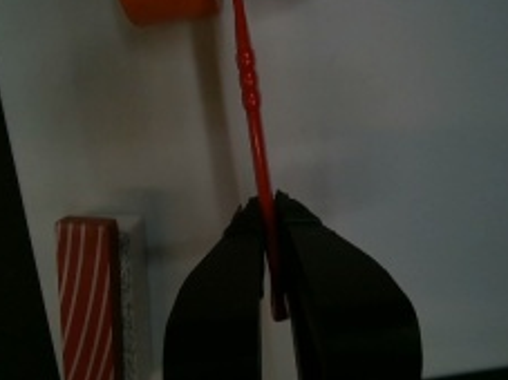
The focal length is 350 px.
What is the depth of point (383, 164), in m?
0.173
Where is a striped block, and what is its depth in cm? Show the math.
Position in the image: (86, 247)
Endpoints: (60, 323), (118, 320)
Size in the image = sqrt((118 - 60)**2 + (323 - 320)**2) = 58 px
Physical size ~ 2.5 cm
Depth = focal length * physical size / size in the image = 350 * 2.5 / 58 = 15.1 cm
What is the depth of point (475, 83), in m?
0.168
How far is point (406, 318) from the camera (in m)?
0.073
